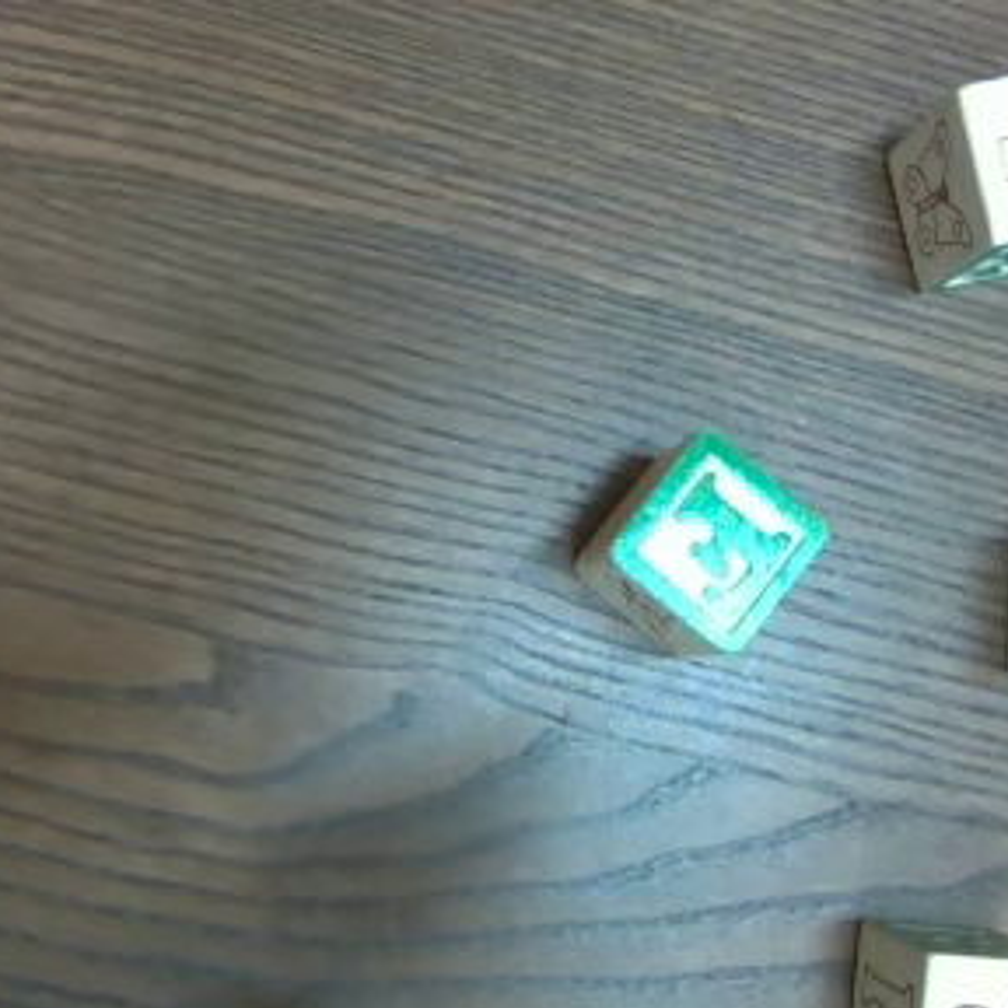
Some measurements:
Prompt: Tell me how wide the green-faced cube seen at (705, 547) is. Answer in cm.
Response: The green-faced cube seen at (705, 547) measures 3.2 cm across.

